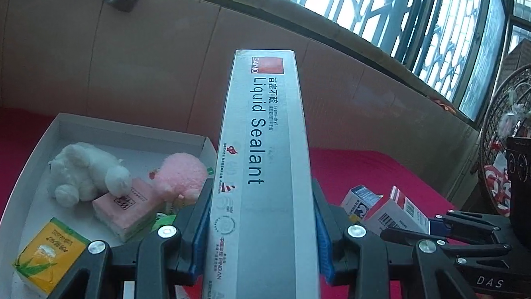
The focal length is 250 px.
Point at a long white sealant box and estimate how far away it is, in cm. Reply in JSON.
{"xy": [261, 289], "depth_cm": 7.0}
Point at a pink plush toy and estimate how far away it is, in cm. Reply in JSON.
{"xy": [179, 181], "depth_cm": 23.3}
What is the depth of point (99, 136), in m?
0.31
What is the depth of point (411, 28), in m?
0.77
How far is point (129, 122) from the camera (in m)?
0.39
